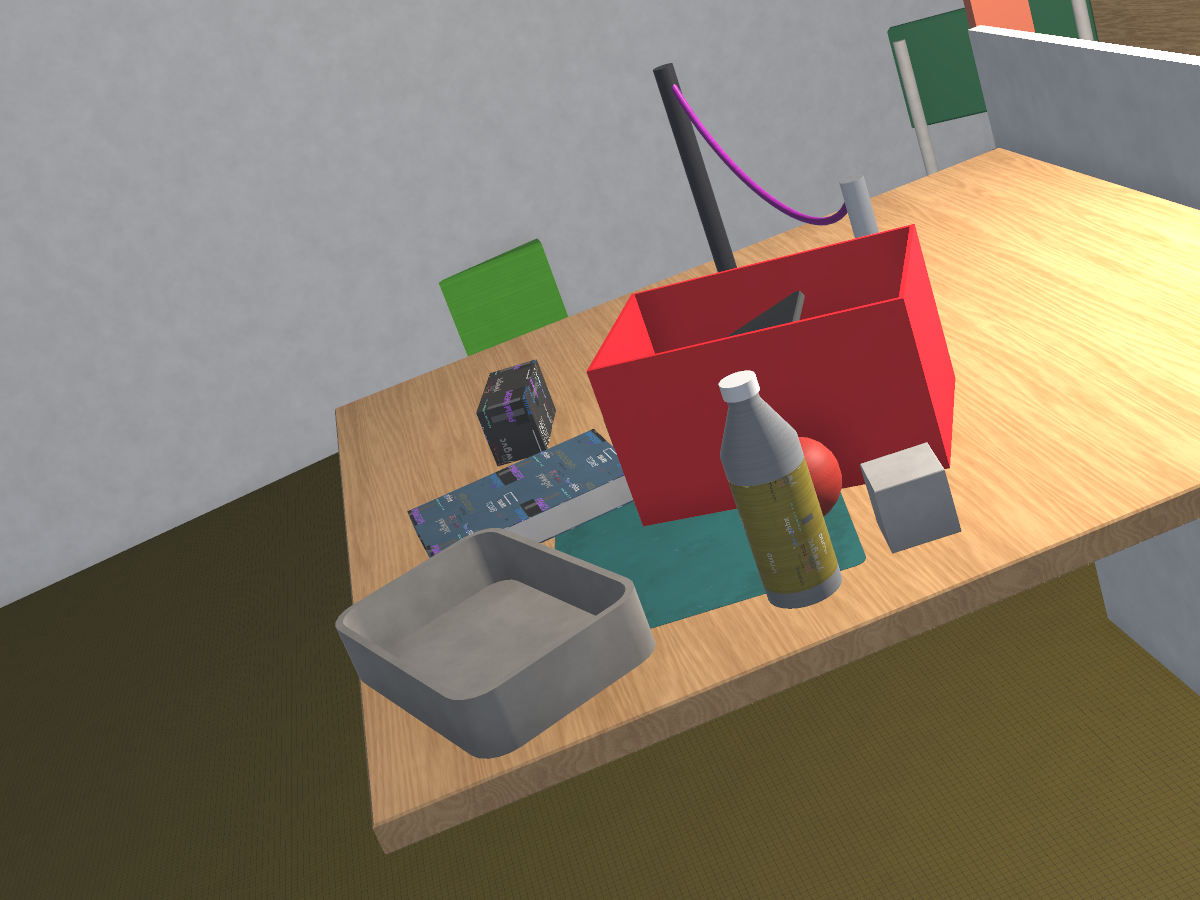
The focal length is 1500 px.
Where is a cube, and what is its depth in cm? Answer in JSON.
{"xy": [910, 497], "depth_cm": 123.8}
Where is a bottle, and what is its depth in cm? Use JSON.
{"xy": [775, 498], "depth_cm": 118.9}
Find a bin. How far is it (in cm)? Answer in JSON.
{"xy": [492, 632], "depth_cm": 136.4}
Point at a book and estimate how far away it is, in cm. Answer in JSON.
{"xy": [530, 496], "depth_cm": 154.2}
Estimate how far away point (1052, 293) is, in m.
1.647
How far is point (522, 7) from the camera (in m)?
4.503
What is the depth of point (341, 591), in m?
3.689
